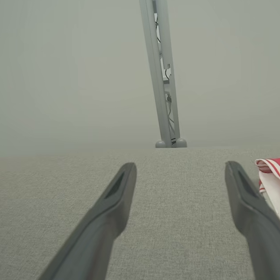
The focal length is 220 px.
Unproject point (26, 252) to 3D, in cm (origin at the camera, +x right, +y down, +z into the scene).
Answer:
(-13.6, 13.6, 29.2)

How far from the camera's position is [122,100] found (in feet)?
2.398

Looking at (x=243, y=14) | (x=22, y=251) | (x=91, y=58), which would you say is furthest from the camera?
(x=91, y=58)

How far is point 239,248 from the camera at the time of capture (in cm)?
22.0

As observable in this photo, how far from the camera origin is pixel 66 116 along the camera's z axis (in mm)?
800

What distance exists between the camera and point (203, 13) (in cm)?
57.1

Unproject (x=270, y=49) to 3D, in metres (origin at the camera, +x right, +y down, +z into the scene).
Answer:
(0.365, -0.254, 0.557)

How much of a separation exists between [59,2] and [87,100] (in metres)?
0.288

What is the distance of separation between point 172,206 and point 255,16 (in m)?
0.551

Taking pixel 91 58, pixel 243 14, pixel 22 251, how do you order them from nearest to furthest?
pixel 22 251 < pixel 243 14 < pixel 91 58

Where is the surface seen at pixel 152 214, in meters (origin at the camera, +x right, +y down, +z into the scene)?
(0.016, 0.097, 0.293)

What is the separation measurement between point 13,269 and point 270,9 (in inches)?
28.84

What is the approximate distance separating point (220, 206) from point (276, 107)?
505 mm

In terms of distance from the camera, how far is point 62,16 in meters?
0.647

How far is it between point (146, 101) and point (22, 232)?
1.628 feet

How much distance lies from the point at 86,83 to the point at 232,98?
1.533 feet

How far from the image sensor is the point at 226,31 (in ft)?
1.875

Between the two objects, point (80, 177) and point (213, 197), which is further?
point (80, 177)

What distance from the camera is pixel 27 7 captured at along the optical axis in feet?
2.145

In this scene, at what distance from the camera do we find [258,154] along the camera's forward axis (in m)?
0.379

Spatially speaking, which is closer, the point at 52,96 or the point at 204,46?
the point at 204,46

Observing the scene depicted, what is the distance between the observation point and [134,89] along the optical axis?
0.707 m

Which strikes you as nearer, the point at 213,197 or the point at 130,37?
the point at 213,197
